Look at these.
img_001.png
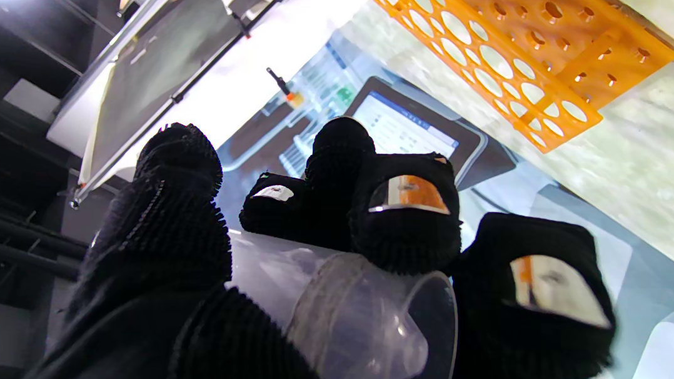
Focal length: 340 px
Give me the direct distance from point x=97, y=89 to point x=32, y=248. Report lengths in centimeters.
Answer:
I get 143 centimetres.
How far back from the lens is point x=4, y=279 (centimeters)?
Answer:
It's 202 centimetres away.
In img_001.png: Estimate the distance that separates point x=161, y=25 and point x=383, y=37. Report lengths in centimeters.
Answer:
Straight line: 233 centimetres.
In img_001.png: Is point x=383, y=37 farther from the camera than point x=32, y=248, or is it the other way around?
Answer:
Looks like point x=32, y=248.
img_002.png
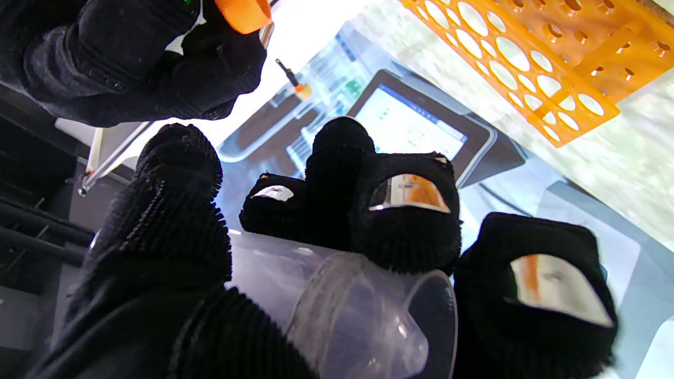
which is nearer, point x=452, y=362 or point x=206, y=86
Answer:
Point x=452, y=362.
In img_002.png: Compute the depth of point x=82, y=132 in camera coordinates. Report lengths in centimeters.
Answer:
291 centimetres or so.
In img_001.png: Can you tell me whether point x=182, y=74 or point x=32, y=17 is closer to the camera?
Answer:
Point x=182, y=74 is closest.
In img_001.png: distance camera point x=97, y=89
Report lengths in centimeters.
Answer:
Depth: 285 centimetres.
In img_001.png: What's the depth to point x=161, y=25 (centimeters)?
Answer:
I'd say 236 centimetres.
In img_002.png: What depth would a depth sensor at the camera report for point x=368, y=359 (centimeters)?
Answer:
Roughly 7 centimetres from the viewpoint.
